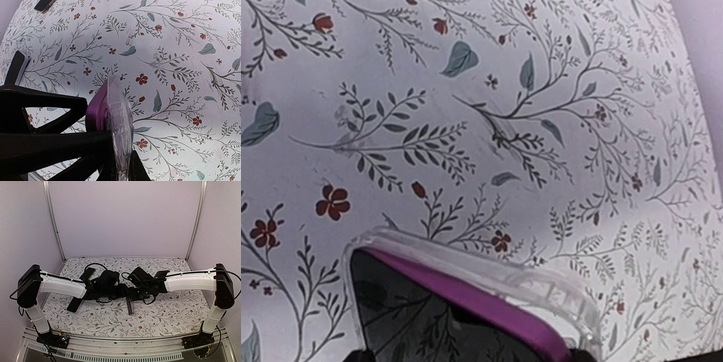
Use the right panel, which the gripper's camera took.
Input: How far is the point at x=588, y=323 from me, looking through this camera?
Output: About 28.4 cm from the camera.
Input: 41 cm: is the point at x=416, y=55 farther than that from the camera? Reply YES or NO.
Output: NO
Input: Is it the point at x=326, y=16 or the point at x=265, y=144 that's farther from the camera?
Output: The point at x=326, y=16 lies farther out.
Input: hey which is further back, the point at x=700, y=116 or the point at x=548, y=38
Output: The point at x=700, y=116 is the farther one.
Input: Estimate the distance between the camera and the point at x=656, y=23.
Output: 48.0 cm.
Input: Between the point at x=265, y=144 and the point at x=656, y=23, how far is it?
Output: Somewhere around 49.5 cm.
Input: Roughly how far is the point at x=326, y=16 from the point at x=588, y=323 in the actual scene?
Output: About 26.7 cm.
